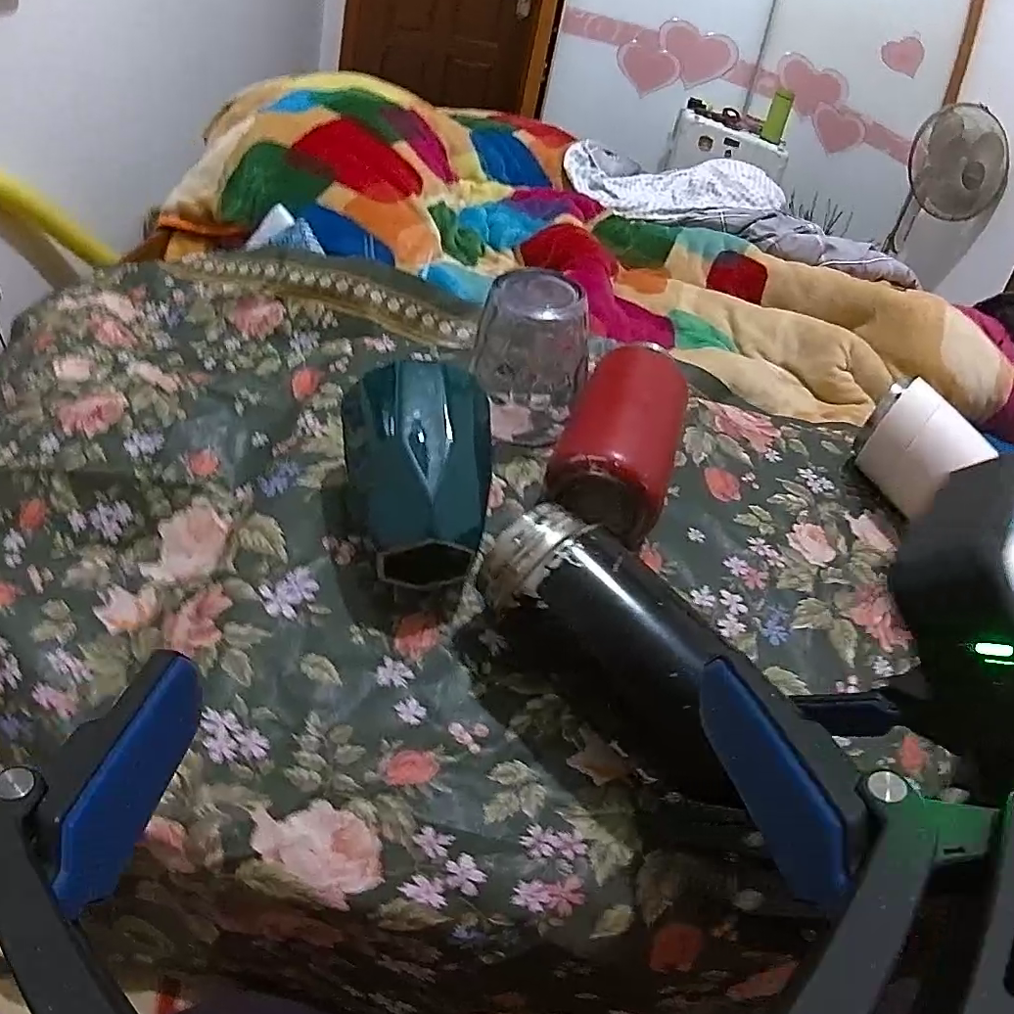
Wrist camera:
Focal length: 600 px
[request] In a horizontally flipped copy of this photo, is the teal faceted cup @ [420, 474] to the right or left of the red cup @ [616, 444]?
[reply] right
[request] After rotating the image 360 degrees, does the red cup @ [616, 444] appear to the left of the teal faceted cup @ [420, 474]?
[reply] no
